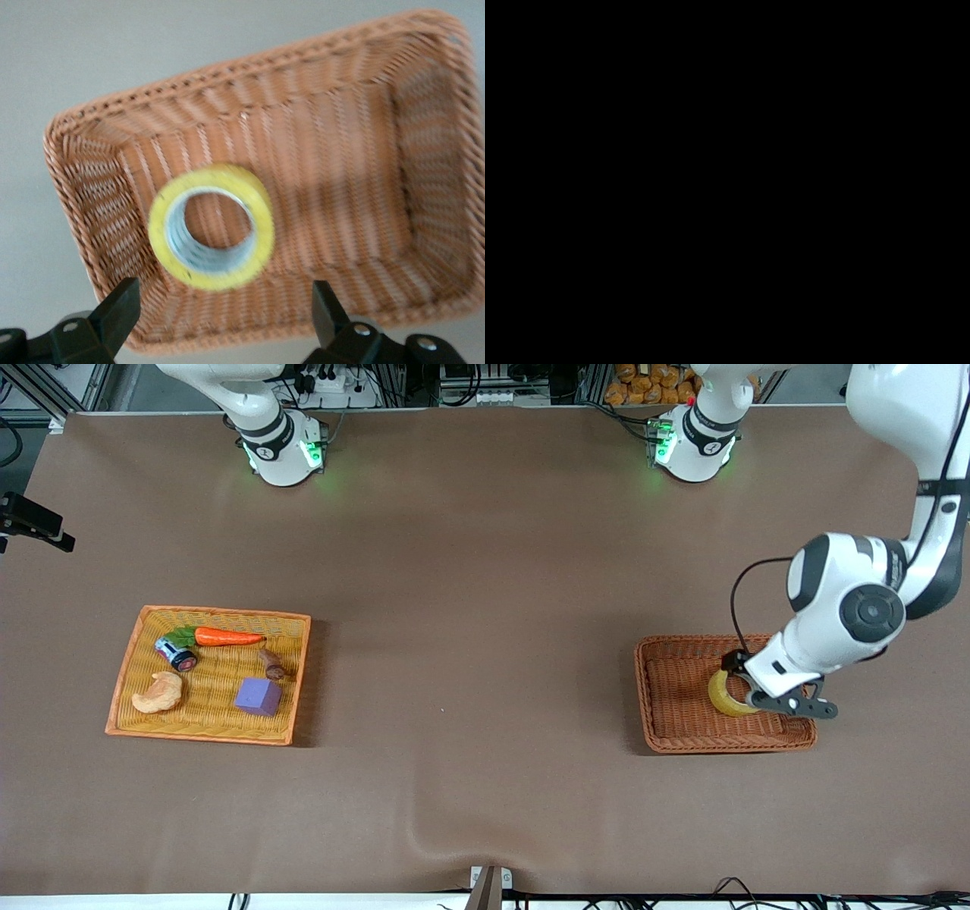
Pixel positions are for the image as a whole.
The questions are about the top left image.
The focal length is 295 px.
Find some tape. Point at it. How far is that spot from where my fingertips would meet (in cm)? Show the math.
Where the fingertips would meet: at (226, 296), depth ~ 16.4 cm
Tape: at (216, 279), depth ~ 26.8 cm
Ahead = object depth - fingertip depth = 26.8 - 16.4 = 10.4 cm
Right of the fingertips ~ -1.6 cm
Down from the fingertips ~ 2.4 cm
Straight-line distance = sqrt(ahead**2 + right**2 + down**2) = sqrt(10.4**2 + (-1.6)**2 + 2.4**2) = 10.8 cm
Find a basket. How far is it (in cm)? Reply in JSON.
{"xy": [76, 190], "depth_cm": 26.7}
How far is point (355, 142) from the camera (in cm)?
27.8
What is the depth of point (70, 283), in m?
0.356
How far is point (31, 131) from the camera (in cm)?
31.9
